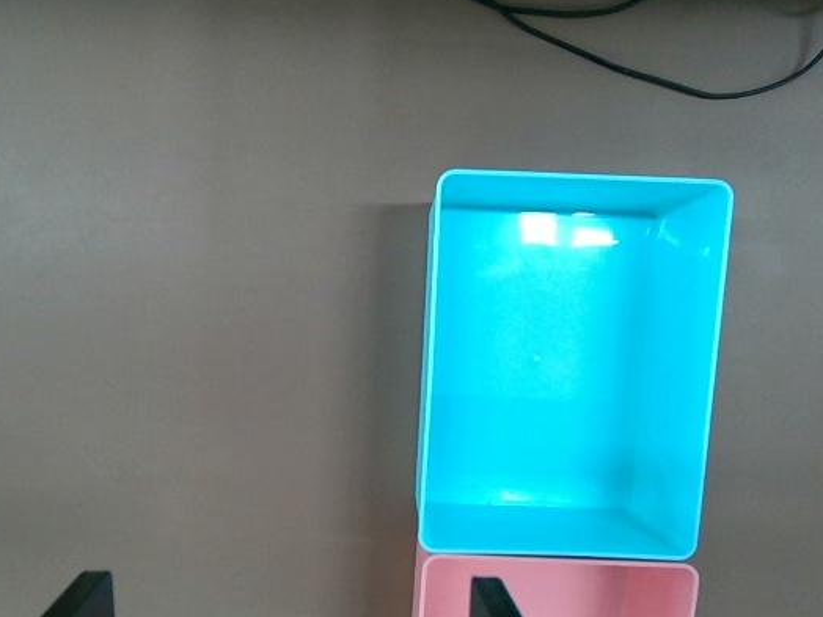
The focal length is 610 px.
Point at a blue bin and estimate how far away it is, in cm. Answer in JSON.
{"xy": [575, 286], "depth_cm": 59.4}
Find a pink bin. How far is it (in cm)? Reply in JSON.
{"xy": [624, 613], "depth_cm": 62.3}
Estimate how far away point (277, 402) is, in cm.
60.6
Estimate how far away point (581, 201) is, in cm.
55.2
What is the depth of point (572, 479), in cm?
61.4
